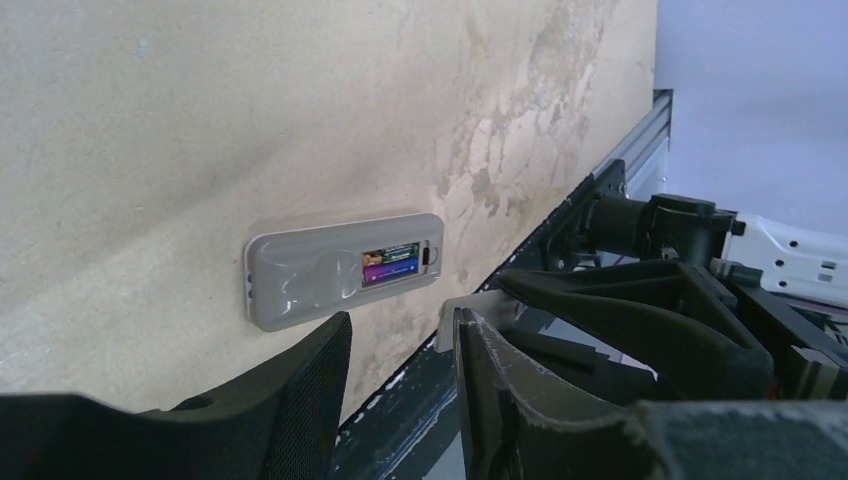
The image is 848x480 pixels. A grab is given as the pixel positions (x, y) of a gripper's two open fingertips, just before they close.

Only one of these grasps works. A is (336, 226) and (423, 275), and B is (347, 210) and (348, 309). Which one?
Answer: B

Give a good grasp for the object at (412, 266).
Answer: [[351, 315], [353, 202]]

